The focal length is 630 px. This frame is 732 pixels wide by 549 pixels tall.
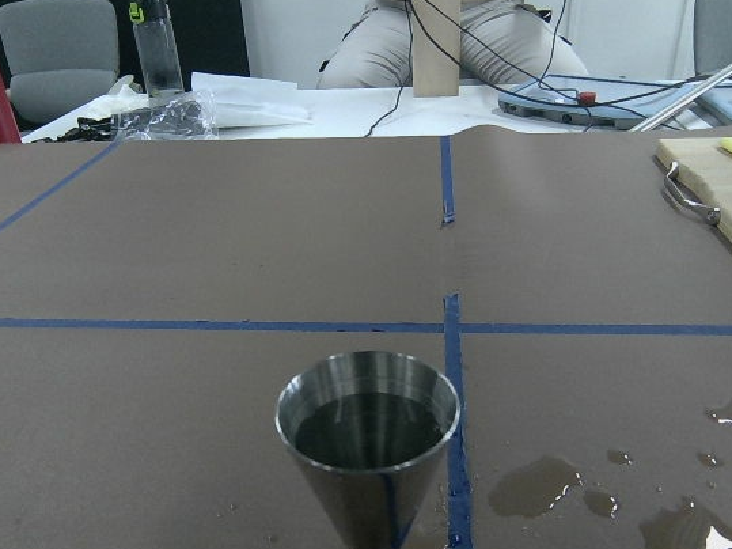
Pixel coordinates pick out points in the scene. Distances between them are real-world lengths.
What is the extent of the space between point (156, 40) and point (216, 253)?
80.0cm

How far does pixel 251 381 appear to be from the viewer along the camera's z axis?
361mm

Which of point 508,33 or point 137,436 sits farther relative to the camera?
point 508,33

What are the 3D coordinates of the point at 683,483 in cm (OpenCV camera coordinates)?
(14.3, 9.4, 28.0)

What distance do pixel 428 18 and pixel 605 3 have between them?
152.1cm

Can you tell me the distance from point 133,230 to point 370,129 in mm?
666

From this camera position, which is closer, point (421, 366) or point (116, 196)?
point (421, 366)

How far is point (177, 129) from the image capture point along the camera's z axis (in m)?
1.027

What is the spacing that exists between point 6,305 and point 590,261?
0.423m

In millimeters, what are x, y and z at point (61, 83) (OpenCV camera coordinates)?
(-1112, -698, 2331)

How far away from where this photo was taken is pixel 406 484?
0.150m

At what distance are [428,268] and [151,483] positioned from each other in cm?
24.8

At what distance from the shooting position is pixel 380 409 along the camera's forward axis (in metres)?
0.175

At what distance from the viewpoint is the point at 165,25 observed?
1.146 meters

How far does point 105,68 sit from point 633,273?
237.6cm

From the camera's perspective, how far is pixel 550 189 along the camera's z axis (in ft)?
1.918

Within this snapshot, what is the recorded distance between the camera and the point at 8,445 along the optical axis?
32.5cm

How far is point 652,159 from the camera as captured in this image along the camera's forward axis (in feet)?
2.093

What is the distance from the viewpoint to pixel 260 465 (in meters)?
0.303

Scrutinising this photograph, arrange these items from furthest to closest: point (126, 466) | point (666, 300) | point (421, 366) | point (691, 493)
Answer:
point (666, 300) > point (126, 466) > point (691, 493) > point (421, 366)

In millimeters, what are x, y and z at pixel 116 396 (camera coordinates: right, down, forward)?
(-141, 69, 356)

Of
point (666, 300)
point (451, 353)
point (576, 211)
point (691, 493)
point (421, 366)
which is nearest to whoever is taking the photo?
point (421, 366)
